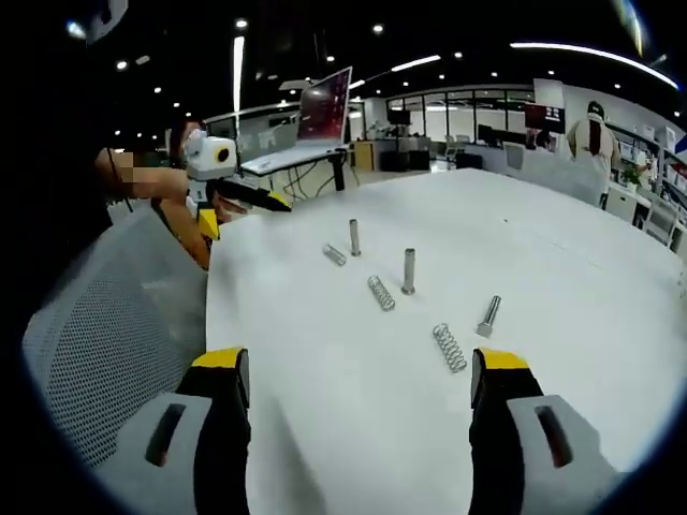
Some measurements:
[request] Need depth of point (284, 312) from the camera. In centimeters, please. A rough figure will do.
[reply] approximately 26 cm
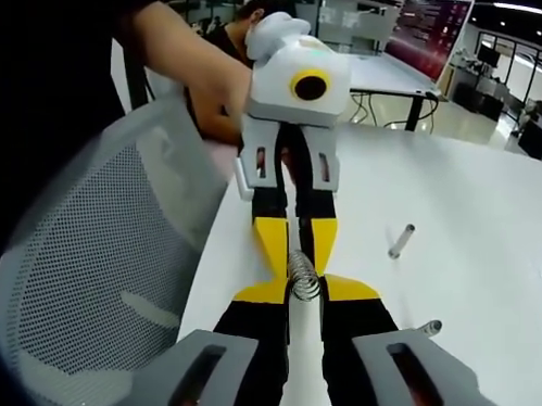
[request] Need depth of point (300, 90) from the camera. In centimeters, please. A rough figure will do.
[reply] approximately 14 cm
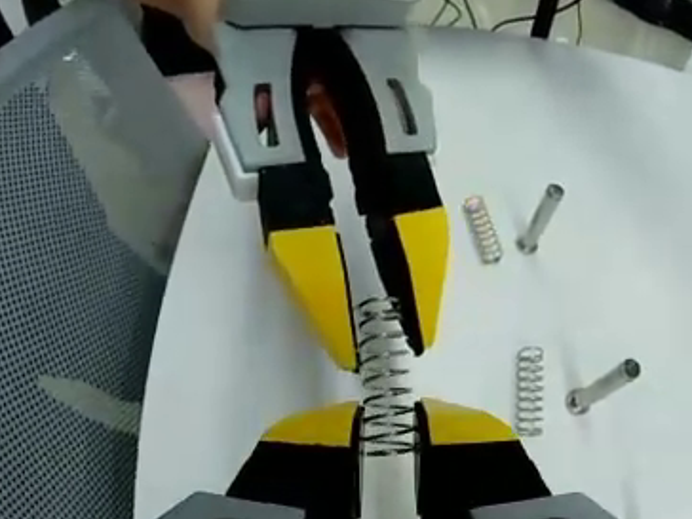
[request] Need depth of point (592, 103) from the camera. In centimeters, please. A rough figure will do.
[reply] approximately 40 cm
